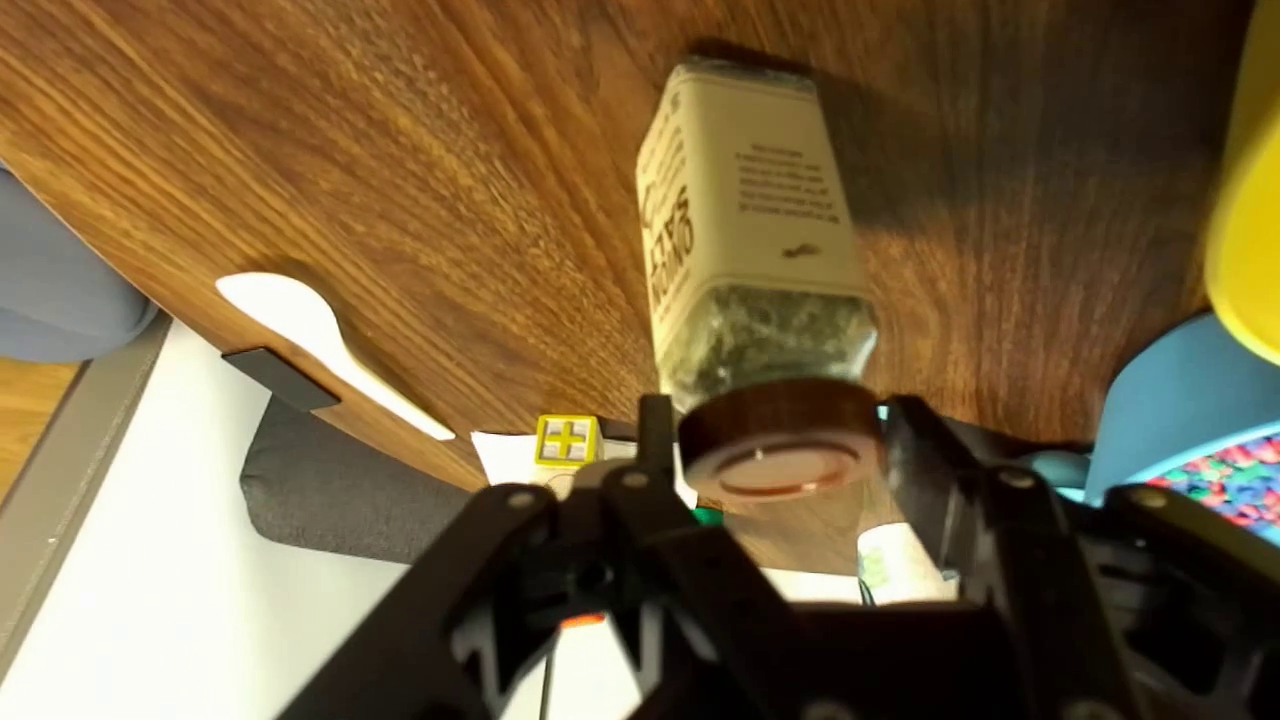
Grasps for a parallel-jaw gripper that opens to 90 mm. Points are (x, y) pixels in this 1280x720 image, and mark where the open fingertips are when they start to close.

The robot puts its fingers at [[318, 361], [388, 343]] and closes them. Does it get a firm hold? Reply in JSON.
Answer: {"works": true}

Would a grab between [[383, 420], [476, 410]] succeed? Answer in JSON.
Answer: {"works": false, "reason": "slips"}

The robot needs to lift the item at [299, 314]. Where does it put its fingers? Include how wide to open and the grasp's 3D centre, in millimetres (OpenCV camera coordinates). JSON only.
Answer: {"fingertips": [[276, 352], [402, 330]], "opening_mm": 66, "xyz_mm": [-133, -10, 318]}

